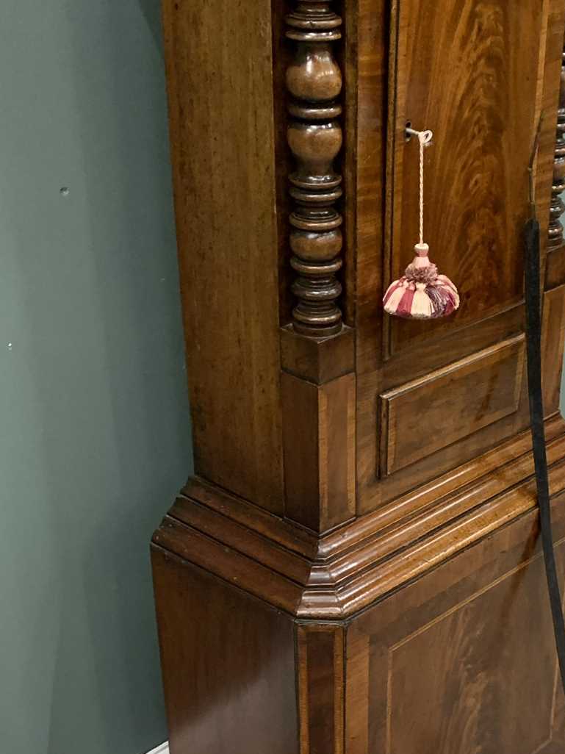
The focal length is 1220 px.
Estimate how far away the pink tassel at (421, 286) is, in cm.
112.7
